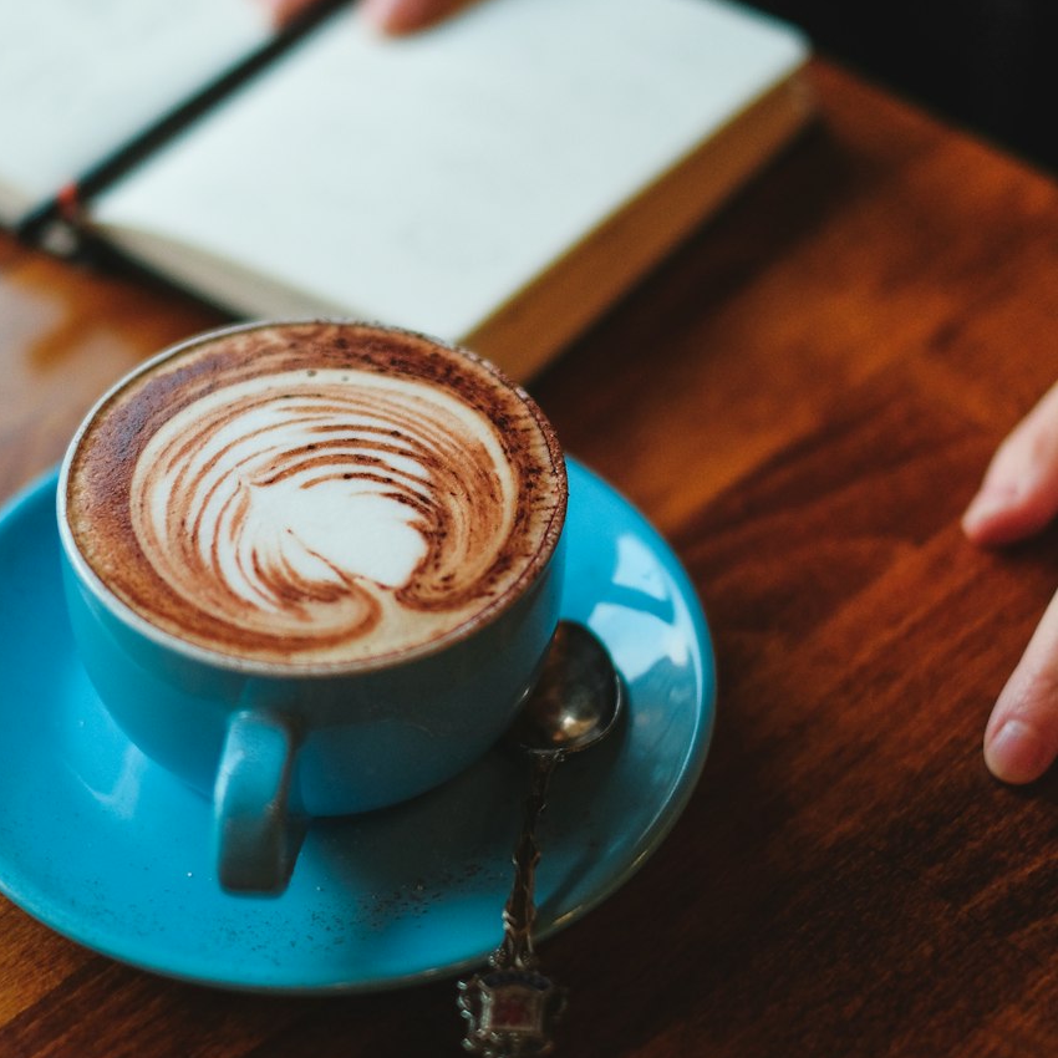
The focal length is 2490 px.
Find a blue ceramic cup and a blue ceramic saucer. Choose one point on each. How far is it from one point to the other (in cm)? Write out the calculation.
Blue ceramic cup: at (304, 698), depth: about 44.1 cm
Blue ceramic saucer: at (349, 874), depth: about 47.0 cm
Gap in the image plane: about 3.7 cm
Depth gap = 47.0 - 44.1 = 2.9 cm
Straight-line distance = sqrt(gap in the image plane^2 + depth gap^2) = sqrt(3.7^2 + 2.9^2) = 4.7 cm
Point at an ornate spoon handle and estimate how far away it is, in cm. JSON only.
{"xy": [513, 970], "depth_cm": 46.0}
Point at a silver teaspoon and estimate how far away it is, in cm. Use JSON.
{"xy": [548, 739], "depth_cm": 49.1}
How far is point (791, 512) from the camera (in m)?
0.577
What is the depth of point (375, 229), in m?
0.625
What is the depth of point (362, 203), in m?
0.634
